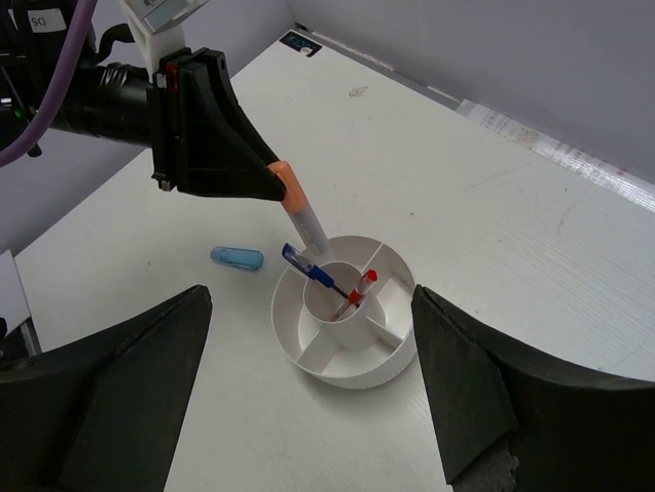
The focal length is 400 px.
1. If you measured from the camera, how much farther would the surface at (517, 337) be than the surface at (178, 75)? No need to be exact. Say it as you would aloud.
fourteen centimetres
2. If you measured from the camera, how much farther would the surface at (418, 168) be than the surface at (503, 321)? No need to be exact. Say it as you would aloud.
thirteen centimetres
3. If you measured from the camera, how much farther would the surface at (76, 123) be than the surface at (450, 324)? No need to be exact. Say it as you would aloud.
twenty-one centimetres
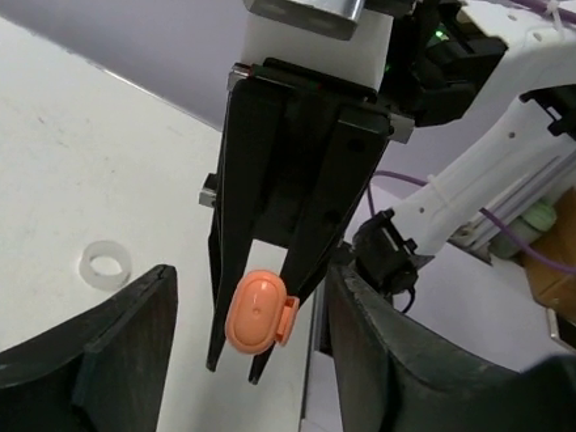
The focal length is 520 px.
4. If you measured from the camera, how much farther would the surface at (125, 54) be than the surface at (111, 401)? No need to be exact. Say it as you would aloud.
seventy-two centimetres
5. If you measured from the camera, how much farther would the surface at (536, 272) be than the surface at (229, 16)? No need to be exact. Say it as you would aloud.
twenty-three centimetres
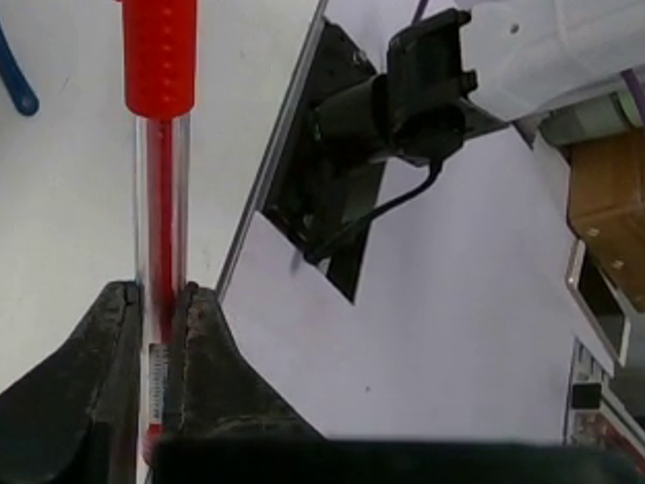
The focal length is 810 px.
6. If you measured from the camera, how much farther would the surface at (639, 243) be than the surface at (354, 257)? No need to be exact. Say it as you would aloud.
thirty-four centimetres
